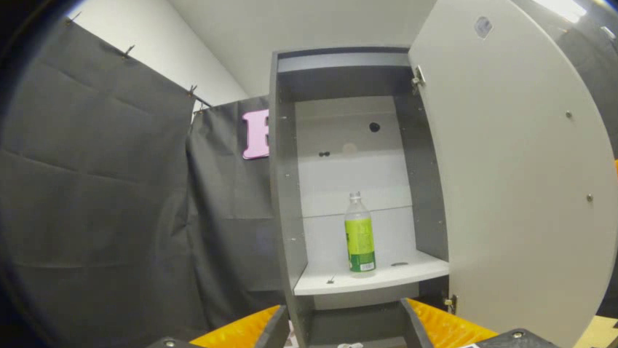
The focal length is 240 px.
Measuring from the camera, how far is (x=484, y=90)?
0.903ft

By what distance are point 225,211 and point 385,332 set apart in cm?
99.9

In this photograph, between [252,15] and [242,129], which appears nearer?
[242,129]

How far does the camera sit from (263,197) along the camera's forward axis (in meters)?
1.21

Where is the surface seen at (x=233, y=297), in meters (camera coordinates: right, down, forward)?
(-0.420, 0.721, 1.018)

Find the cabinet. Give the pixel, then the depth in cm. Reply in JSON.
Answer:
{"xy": [283, 209], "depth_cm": 50.3}

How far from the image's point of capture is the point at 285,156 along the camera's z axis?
60.6 centimetres

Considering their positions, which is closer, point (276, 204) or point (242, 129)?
point (276, 204)

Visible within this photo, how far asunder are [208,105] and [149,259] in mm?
1320

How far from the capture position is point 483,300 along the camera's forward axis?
0.27 meters

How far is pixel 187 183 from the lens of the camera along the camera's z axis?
1259 millimetres

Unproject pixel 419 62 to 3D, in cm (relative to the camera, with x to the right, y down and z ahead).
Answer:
(27.9, -33.8, 49.8)

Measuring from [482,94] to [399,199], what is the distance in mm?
538

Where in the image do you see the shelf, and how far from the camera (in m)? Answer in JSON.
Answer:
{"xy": [374, 278], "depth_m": 0.479}

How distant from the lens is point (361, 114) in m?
0.85

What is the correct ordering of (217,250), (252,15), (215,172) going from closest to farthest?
(217,250) → (215,172) → (252,15)

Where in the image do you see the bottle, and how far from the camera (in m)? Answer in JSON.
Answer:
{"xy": [359, 243], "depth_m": 0.515}

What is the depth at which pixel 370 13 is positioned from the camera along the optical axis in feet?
6.17

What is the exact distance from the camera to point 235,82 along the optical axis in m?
3.06

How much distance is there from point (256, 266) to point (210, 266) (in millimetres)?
271
